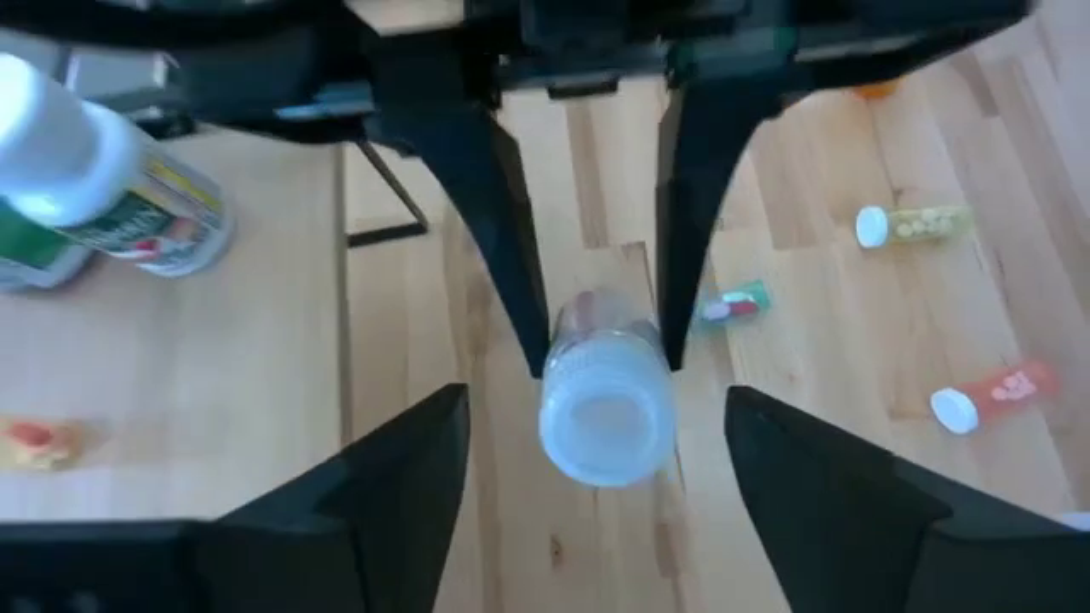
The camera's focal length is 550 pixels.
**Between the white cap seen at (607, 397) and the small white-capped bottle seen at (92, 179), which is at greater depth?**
The small white-capped bottle is the more distant one.

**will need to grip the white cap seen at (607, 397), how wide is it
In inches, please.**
The white cap seen at (607, 397): about 1.2 in.

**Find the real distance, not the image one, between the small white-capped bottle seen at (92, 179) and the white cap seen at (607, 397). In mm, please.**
roughly 201 mm

